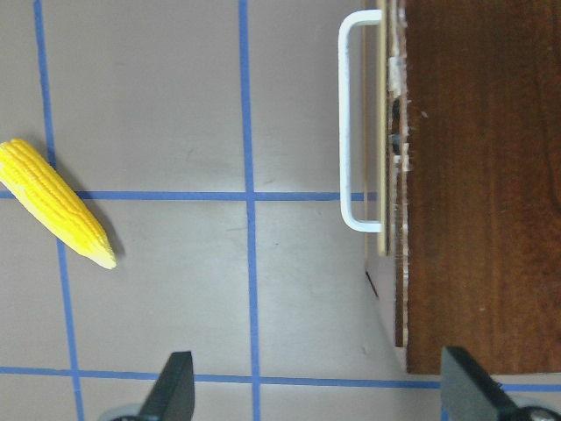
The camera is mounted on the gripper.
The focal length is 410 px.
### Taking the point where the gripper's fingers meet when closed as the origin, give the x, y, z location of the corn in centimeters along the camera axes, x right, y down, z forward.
(-29.4, -9.2, 29.8)

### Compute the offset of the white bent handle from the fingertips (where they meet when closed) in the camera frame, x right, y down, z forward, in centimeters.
(4.6, -20.1, 13.9)

